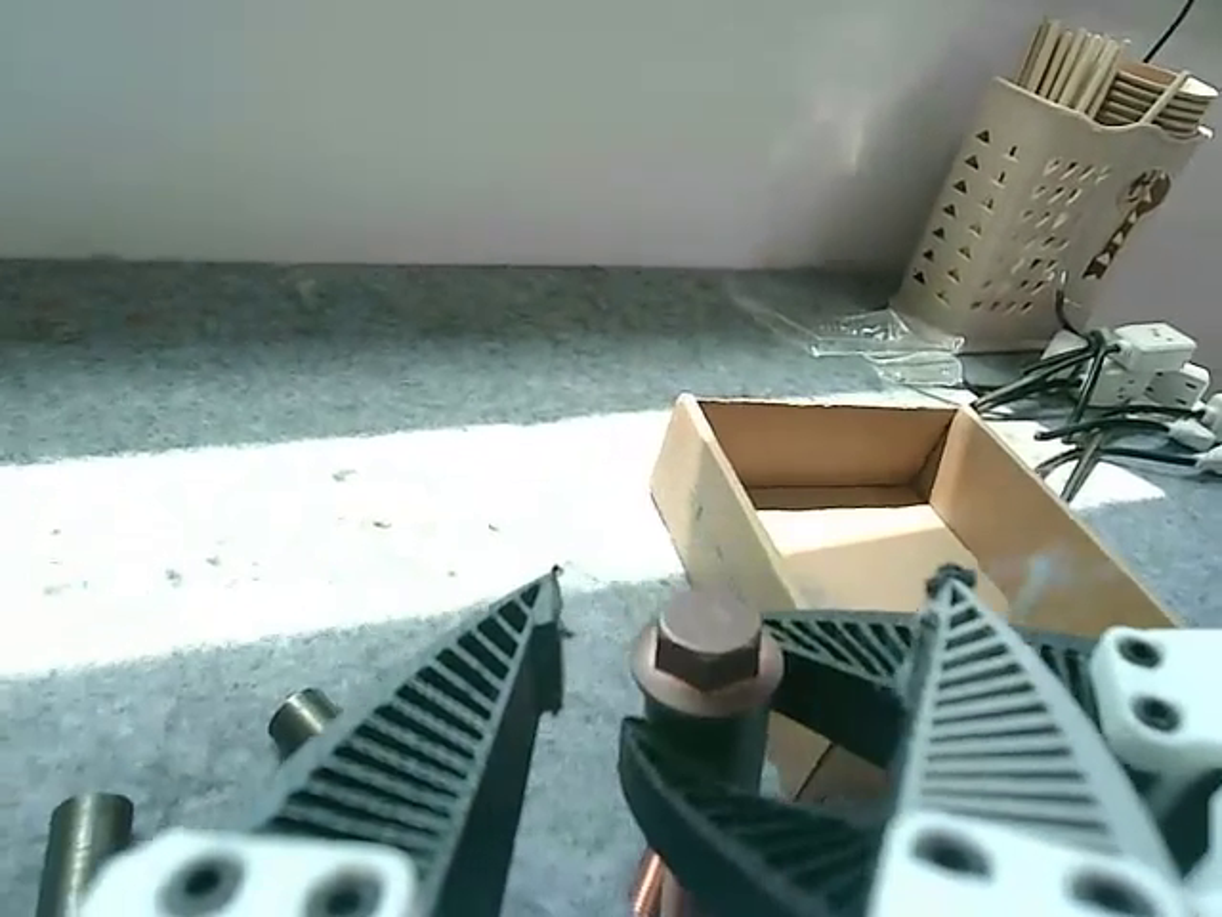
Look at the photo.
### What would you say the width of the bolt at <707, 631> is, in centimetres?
About 1.4 cm.

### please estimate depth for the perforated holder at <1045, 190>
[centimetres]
About 51.8 cm.

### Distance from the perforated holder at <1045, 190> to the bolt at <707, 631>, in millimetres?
About 507 mm.

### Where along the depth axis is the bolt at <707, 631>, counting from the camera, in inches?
About 4.6 in.

